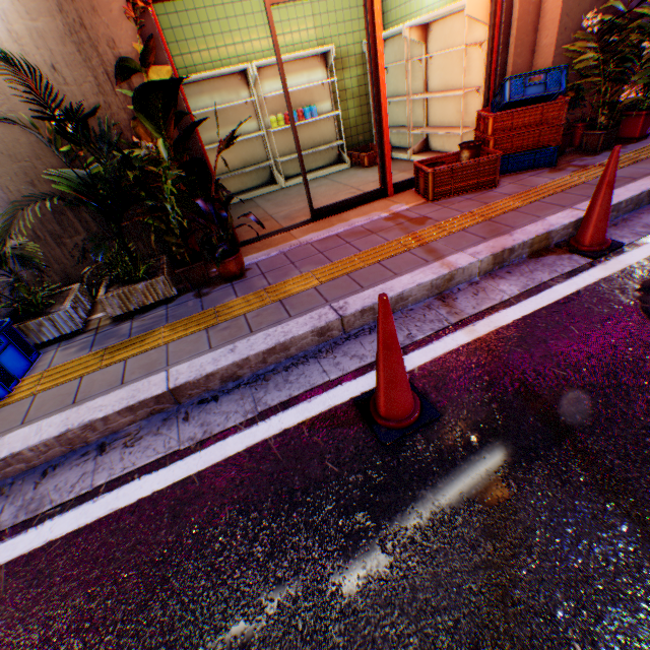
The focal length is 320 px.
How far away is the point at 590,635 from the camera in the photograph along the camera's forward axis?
45.0 inches

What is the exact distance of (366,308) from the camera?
2.66 metres

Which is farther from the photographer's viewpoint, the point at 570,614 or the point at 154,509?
the point at 154,509

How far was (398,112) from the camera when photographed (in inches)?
263

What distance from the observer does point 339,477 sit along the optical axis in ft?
5.82

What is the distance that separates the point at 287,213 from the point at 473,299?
3.35 metres

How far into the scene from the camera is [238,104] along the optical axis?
19.3ft

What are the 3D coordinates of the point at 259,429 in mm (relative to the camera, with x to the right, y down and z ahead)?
(-431, 686, 2141)

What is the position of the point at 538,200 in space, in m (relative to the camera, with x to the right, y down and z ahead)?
(2.41, -1.40, 3.66)

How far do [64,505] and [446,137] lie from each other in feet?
22.8

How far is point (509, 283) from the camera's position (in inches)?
112

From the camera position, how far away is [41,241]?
11.1 feet

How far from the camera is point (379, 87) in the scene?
13.2 ft

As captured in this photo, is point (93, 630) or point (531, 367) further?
point (531, 367)

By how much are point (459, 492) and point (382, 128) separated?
14.2 feet

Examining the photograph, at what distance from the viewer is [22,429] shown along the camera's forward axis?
89.4 inches

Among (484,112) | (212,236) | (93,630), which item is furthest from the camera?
(484,112)

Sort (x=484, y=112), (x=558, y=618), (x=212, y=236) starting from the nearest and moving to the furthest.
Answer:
(x=558, y=618)
(x=212, y=236)
(x=484, y=112)

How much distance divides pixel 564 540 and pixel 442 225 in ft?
9.85

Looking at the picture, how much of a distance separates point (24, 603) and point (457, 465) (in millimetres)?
2242

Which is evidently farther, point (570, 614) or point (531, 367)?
point (531, 367)

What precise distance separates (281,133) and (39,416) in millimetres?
6128

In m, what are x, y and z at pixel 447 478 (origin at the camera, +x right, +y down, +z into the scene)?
(0.62, 0.79, 1.66)
